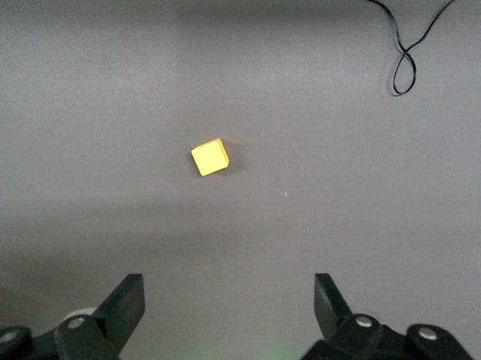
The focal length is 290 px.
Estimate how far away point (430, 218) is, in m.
0.578
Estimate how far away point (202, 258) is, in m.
0.603
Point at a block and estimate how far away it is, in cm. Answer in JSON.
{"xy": [211, 157], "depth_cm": 50.9}
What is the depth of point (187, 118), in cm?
54.2
